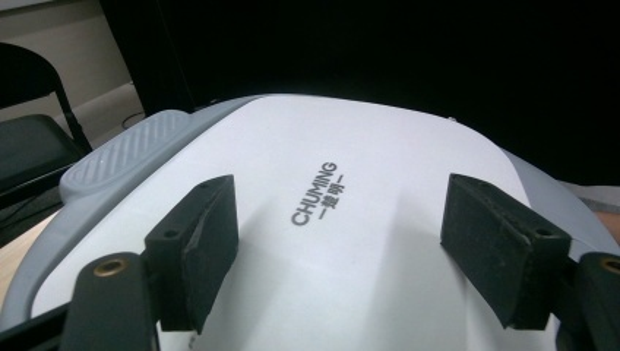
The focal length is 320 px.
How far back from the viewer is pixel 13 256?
394 mm

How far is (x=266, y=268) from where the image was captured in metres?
0.091

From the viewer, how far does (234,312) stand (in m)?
0.083

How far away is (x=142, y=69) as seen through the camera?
1351 mm

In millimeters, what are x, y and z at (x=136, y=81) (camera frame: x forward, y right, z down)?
(1361, -748, -408)

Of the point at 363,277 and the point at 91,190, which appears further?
the point at 91,190

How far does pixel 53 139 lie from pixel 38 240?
1113mm

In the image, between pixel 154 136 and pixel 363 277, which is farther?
pixel 154 136

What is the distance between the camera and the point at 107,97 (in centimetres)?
163.6

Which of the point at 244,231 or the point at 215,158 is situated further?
the point at 215,158

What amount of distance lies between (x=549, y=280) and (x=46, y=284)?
0.136 metres

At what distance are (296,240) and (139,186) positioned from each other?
8.0 centimetres

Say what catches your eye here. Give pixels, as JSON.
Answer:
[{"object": "printed lid", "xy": [351, 168]}]

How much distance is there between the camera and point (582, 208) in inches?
5.30

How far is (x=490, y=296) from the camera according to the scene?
0.078 m

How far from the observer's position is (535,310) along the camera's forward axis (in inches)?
2.73

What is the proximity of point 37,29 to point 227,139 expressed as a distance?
160.6 centimetres

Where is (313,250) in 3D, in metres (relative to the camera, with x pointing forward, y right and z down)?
(0.096, 0.001, 0.023)
